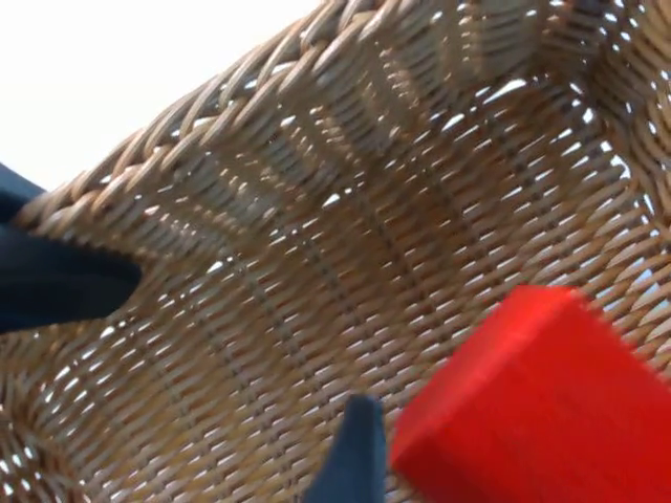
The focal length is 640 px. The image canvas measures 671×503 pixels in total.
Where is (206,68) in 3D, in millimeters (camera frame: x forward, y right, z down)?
(312, -62, -98)

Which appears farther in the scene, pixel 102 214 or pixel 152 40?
pixel 152 40

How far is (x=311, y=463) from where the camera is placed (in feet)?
0.811

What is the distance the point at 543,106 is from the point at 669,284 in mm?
79

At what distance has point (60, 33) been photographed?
12.89 inches

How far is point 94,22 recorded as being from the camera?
324 mm

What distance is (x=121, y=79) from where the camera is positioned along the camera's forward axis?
0.320 meters

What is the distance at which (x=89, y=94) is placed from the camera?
1.057ft

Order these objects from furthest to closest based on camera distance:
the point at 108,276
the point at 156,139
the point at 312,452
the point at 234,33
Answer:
the point at 234,33
the point at 312,452
the point at 108,276
the point at 156,139

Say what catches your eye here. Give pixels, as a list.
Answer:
- cube (545, 410)

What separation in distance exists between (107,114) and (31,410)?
14.7 centimetres

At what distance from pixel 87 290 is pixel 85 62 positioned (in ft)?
0.549

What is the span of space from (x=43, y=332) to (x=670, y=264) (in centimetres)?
23.5

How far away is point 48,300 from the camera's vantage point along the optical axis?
0.200 metres

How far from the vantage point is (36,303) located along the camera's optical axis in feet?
0.651

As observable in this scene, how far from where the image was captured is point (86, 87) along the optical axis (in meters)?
0.323

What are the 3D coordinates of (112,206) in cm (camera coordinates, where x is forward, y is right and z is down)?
(18.5, -6.4, -1.8)

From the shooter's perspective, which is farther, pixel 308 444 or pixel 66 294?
pixel 308 444
